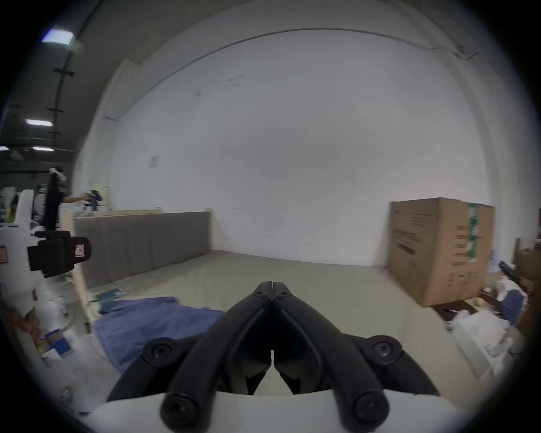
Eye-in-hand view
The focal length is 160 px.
distance camera to the spot at pixel column 301, row 342 (inches): 2.3
straight-line distance the spot at pixel column 236, row 221 to the spot at pixel column 234, row 263 (inches): 16.2
the spot at pixel column 236, row 221 observed depth (inches): 54.7
front-most of the spot at pixel column 346, row 211, the spot at pixel column 218, row 241: spot at pixel column 346, row 211
